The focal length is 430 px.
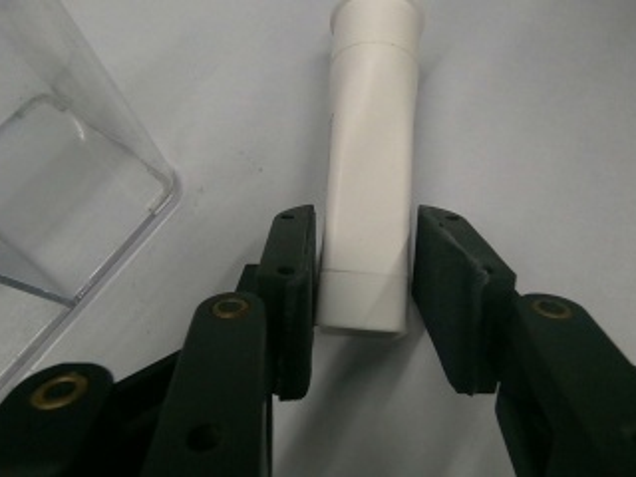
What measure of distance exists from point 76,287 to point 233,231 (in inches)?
1.64

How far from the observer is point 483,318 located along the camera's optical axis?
0.069 meters

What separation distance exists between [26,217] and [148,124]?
0.135 ft

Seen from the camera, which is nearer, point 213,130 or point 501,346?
point 501,346

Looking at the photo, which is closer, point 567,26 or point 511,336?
point 511,336

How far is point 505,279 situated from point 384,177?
0.110 ft

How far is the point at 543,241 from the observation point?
113mm

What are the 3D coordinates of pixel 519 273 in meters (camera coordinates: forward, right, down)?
(0.110, 0.053, 0.009)

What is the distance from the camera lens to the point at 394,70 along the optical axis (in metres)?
0.097

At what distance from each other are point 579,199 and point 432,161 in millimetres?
42

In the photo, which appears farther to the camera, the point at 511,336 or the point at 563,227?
the point at 563,227

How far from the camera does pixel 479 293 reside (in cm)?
6.8

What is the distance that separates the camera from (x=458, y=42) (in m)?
0.138

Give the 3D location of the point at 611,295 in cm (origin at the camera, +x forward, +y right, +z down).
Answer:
(10.7, 7.6, 1.5)

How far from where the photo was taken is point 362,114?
94mm

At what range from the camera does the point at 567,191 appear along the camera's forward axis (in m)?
0.118

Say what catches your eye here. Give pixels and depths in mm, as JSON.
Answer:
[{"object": "counter", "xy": [609, 120], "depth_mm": 126}, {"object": "white tube", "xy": [372, 169], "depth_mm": 90}]

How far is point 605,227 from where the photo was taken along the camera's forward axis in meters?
0.114
